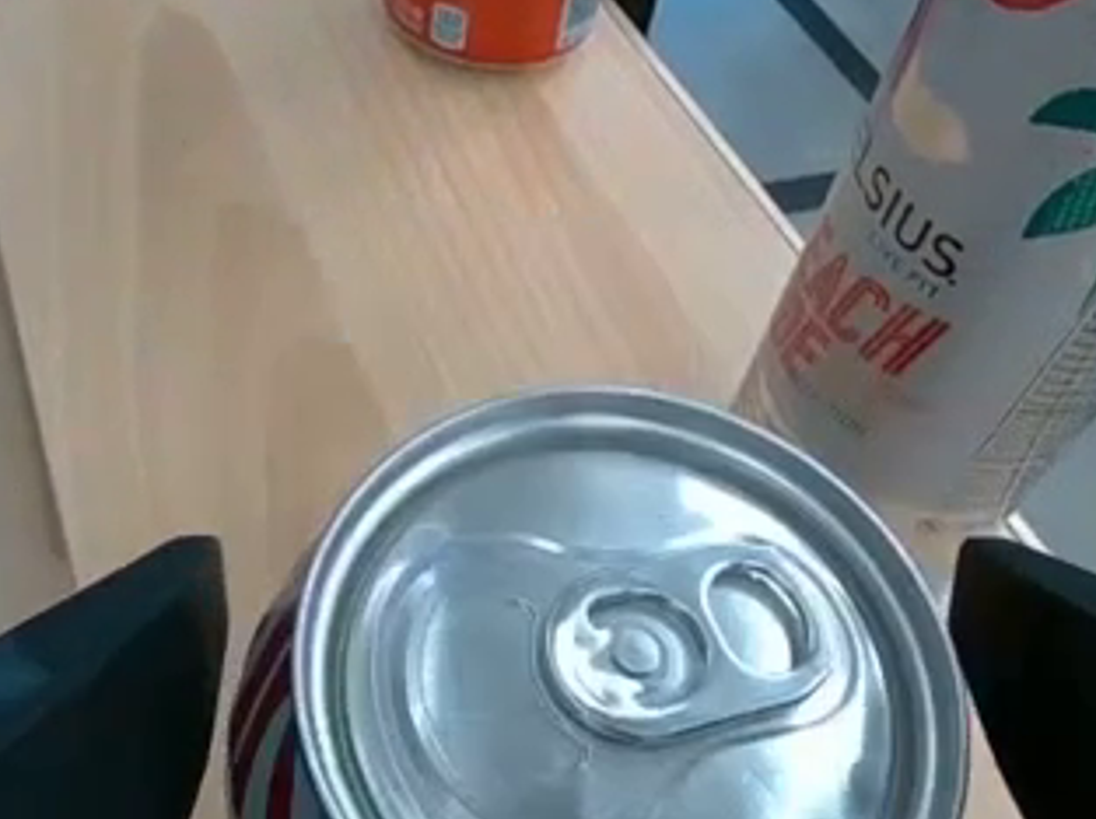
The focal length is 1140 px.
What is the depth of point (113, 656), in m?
0.08
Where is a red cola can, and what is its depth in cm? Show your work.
Location: (600, 712)
Edges: (232, 715), (964, 715)
Apparent span = 964 − 232 = 732 px
Actual span ≈ 6.1 cm
Distance from the camera = focal length × actual span / apparent span = 1140 × 6.1 / 732 = 9.5 cm
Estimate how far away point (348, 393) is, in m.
0.26
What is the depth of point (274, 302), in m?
0.27
